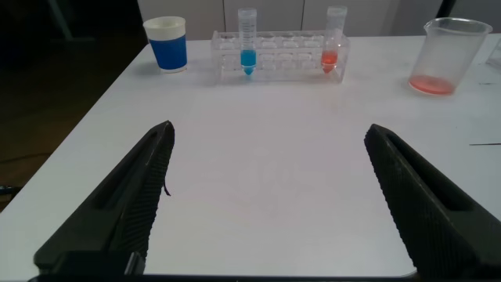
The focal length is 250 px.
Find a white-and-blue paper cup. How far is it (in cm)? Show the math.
Position in the image: (164, 42)
Edges: (164, 16), (166, 71)
Span in pixels = √((166 - 164)² + (71 - 16)²) = 55 px
True span ≈ 10.7 cm
Depth = focal length × true span / span in pixels = 250 × 10.7 / 55 = 48.6 cm
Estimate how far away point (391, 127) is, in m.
0.362
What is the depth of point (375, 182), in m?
0.287
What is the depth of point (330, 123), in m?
0.373
